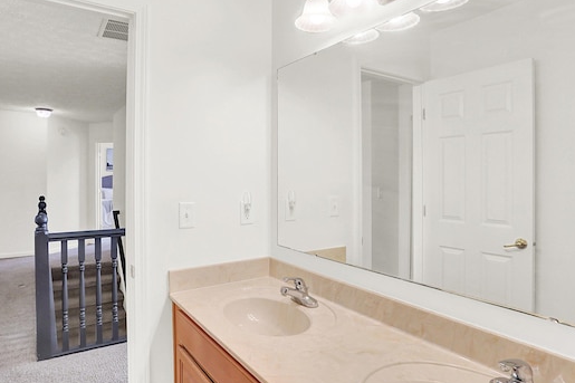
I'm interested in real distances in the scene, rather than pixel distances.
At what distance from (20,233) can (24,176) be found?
0.95 meters

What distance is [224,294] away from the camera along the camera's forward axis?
167 cm

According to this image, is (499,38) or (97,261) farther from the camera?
(97,261)

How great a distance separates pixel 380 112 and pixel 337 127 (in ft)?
0.81

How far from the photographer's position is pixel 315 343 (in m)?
1.16

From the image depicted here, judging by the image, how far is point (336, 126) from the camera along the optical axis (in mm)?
1637

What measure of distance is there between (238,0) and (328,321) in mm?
1539

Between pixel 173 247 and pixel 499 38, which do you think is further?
pixel 173 247

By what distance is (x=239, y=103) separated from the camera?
1863 mm

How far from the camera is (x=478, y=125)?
3.51ft

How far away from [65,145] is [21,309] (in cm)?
379

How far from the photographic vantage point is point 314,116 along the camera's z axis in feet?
5.76

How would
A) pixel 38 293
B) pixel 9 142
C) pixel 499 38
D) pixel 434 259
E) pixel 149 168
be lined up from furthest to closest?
1. pixel 9 142
2. pixel 38 293
3. pixel 149 168
4. pixel 434 259
5. pixel 499 38

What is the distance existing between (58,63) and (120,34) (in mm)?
1286

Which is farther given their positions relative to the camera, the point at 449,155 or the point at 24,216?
the point at 24,216

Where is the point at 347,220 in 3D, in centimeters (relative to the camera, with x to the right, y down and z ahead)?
(25, 12, 159)

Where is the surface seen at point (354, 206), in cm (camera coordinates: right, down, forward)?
(27, 6, 156)

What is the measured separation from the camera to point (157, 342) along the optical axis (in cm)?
167

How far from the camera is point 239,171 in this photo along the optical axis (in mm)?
1877

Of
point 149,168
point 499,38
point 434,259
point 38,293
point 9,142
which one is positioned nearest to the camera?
point 499,38

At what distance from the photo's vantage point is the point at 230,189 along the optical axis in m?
1.85

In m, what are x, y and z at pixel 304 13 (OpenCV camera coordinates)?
(0.07, -0.72, 1.52)

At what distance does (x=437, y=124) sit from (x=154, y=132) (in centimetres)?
113
